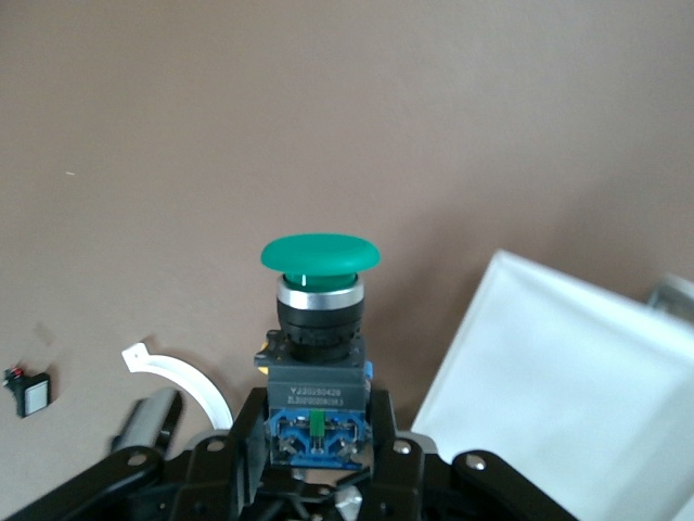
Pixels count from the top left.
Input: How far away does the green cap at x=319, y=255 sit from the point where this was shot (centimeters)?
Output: Approximately 13.2 cm.
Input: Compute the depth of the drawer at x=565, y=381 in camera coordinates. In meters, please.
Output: About 0.258 m.
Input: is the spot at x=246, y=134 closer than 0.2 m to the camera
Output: No.
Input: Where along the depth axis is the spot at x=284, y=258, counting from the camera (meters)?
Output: 0.132 m, roughly.
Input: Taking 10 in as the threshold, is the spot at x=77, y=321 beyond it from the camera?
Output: Yes.
